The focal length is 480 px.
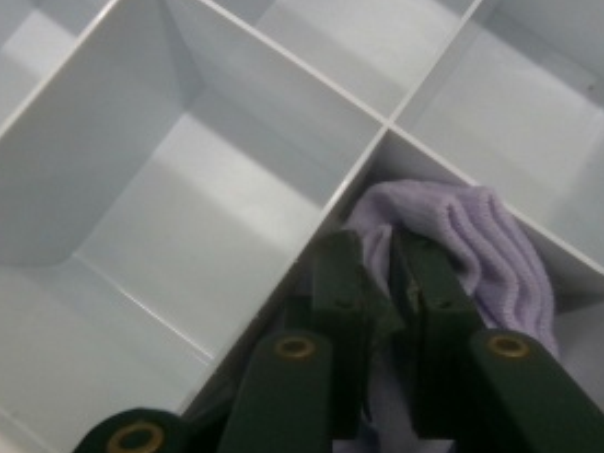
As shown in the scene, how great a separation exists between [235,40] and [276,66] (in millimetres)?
11

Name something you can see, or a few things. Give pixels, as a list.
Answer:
- lilac cloth (489,248)

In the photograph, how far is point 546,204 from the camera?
14.4 cm

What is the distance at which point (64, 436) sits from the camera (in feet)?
0.25

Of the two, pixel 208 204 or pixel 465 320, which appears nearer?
pixel 465 320

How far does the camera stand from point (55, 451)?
72 mm

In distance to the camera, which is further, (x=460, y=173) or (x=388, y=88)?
(x=388, y=88)

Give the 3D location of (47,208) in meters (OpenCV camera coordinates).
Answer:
(-0.064, -0.004, 0.123)

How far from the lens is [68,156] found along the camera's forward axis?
11.8 cm

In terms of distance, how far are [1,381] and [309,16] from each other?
13.3 centimetres

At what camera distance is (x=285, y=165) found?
150mm

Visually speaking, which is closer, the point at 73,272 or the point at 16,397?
the point at 16,397

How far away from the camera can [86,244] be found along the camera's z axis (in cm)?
14.9

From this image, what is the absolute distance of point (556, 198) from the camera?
0.14m

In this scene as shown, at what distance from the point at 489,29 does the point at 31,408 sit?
0.16 metres

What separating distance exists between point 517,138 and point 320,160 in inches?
2.49

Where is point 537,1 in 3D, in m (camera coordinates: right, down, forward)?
(0.072, -0.069, 0.142)

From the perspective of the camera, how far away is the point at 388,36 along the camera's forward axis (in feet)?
0.51
